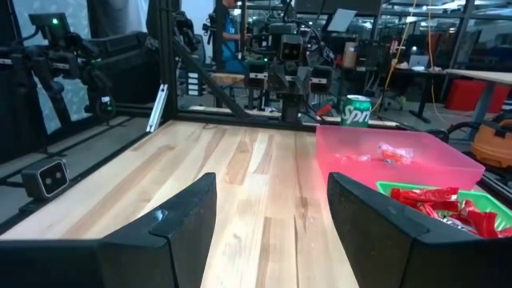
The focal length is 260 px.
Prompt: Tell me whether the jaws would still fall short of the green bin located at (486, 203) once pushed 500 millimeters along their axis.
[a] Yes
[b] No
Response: b

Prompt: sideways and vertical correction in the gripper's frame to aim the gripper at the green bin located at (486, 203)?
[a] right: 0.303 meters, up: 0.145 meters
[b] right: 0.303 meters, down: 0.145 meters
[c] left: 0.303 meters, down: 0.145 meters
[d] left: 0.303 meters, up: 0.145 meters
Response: b

